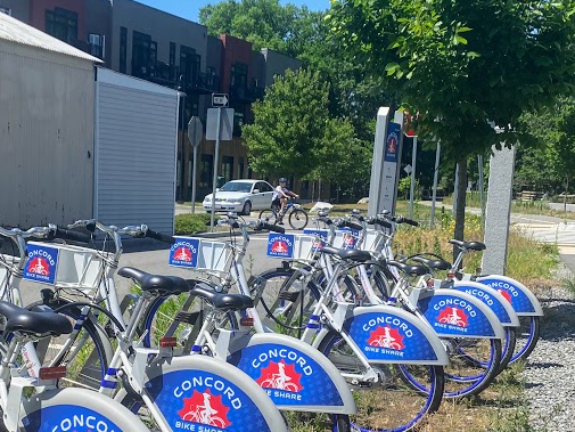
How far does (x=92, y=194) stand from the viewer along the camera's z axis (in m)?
23.2

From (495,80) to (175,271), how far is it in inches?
261

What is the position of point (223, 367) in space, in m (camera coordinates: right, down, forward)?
(-0.26, 0.61, 3.84)

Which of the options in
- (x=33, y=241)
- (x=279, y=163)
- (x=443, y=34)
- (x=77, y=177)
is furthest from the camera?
(x=279, y=163)

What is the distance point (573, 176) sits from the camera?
231ft

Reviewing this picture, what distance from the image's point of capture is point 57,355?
4.41 meters

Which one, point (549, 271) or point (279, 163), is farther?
point (279, 163)

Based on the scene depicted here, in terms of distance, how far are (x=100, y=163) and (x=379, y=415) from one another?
18235 millimetres

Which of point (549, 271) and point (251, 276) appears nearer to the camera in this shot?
point (251, 276)

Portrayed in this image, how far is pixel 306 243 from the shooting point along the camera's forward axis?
6.93 meters

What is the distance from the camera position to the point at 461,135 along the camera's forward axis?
420 inches

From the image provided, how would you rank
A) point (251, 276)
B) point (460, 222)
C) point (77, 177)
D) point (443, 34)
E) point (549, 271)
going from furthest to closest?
1. point (77, 177)
2. point (549, 271)
3. point (460, 222)
4. point (443, 34)
5. point (251, 276)

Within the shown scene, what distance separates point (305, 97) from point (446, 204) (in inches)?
382

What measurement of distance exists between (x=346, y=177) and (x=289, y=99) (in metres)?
6.95

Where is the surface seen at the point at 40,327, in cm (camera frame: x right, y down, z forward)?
(-79, 35, 298)

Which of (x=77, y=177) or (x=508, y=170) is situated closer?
(x=508, y=170)

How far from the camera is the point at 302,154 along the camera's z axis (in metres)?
54.1

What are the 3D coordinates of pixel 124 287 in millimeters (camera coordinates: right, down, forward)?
(-2041, 894, 11823)

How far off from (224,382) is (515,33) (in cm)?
708

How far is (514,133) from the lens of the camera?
10.9 meters

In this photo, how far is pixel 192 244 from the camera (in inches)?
233

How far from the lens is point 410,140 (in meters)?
31.3

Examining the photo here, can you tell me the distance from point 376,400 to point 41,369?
3.84 metres
